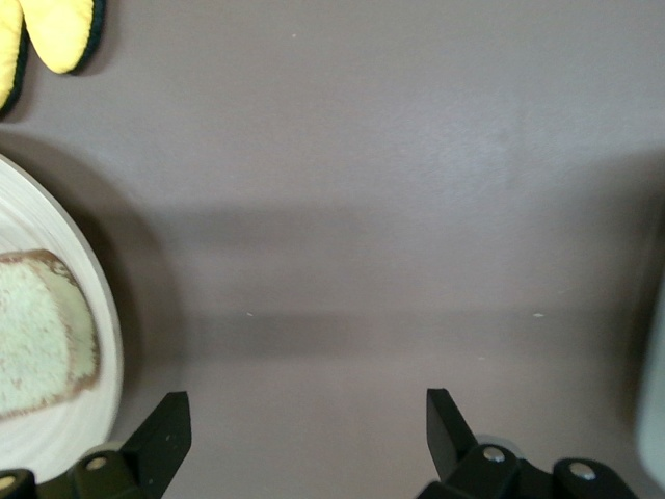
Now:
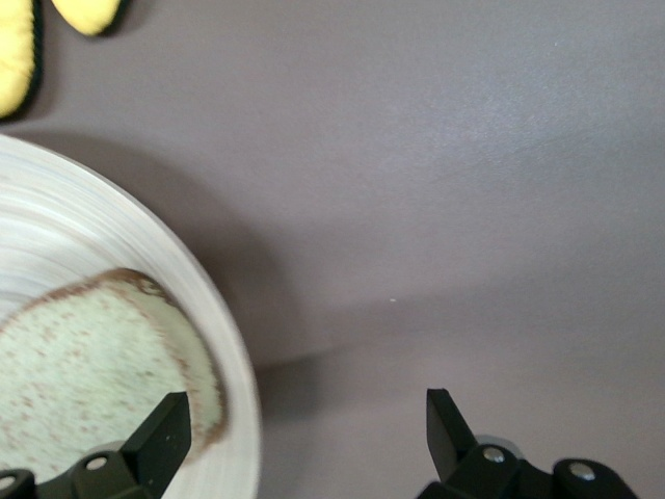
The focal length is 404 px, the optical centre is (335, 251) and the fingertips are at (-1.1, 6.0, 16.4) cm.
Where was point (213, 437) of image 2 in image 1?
[85, 385]
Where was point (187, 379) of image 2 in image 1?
[69, 340]
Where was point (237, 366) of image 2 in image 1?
[110, 337]
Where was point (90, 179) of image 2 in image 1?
[22, 179]
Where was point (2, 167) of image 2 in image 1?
out of view
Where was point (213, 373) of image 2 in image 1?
[93, 340]
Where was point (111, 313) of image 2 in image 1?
[27, 282]
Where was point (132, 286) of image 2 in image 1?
[46, 266]
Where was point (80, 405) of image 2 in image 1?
out of view
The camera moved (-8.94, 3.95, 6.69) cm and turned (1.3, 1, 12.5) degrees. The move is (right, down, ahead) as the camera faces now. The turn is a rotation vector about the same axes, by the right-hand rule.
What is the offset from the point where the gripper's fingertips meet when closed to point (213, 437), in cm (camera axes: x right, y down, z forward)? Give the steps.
Same point in image 1: (85, 385)
Lens distortion: small
With the camera's turn undone = (85, 385) rotated by (-1.3, -1, -12.5) degrees = (110, 450)
Shift in x = 110 - 213 = -103 px
Pixels from centre = 110 - 335 = -225 px
Depth = (focal length * move right - pixels from centre * move ahead) / shift = (404 * (-8.94) - (-225) * 6.69) / (-103) = (-3611.76 - (-1505.25)) / (-103) = -2106.51 / (-103) = 20.5 cm
Right of the camera = (x - centre x) * depth / focal length = (213 - 335) * 20.5 / 404 = -6.2 cm
Down from the camera = (y - centre y) * depth / focal length = (437 - 251) * 20.5 / 404 = 9.4 cm
From the fingertips = (right, down, depth) - fingertips = (-6.2, 9.4, 20.5) - (-1.1, 6.0, 16.4) = (-5.1, 3.4, 4.1) cm
Is that point where the fingertips would close? no
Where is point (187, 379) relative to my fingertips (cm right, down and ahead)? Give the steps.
Same point in image 1: (69, 340)
Lens distortion: small
With the camera's turn undone = (69, 340) rotated by (-1.3, -1, -12.5) degrees = (84, 408)
Shift in x = 84 - 187 = -103 px
Pixels from centre = 84 - 335 = -251 px
Depth = (focal length * move right - pixels from centre * move ahead) / shift = (404 * (-8.94) - (-251) * 6.69) / (-103) = (-3611.76 - (-1679.19)) / (-103) = -1932.57 / (-103) = 18.8 cm
Right of the camera = (x - centre x) * depth / focal length = (187 - 335) * 18.8 / 404 = -6.9 cm
Down from the camera = (y - centre y) * depth / focal length = (379 - 251) * 18.8 / 404 = 6.0 cm
From the fingertips = (right, down, depth) - fingertips = (-6.9, 6.0, 18.8) - (-1.1, 6.0, 16.4) = (-5.8, 0.0, 2.4) cm
Is that point where the fingertips would close? no
